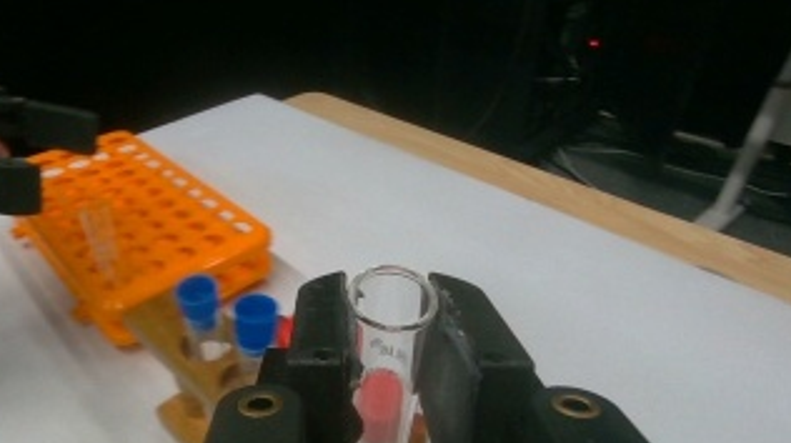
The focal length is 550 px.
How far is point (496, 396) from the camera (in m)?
0.07
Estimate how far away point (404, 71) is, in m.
1.64
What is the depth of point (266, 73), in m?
1.48
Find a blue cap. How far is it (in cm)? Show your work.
Pixel: (256, 306)
Opposite edges: (255, 294), (255, 354)
Size in pixels = 354 - 294 = 60 px
Actual size ~ 2.1 cm
Depth = focal length * actual size / size in pixels = 550 * 2.1 / 60 = 19.2 cm
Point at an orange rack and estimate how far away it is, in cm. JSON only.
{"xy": [136, 226], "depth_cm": 38.8}
